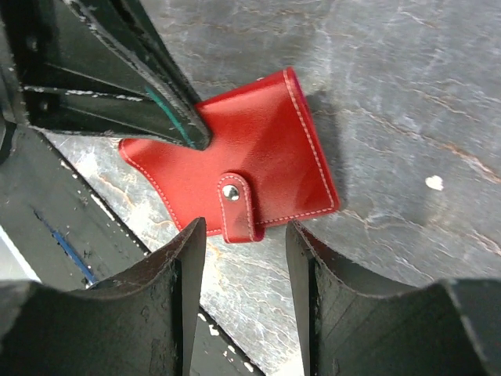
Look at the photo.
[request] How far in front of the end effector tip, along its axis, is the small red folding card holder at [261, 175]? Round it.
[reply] 2cm
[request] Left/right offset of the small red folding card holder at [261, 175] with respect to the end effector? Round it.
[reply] right 1cm
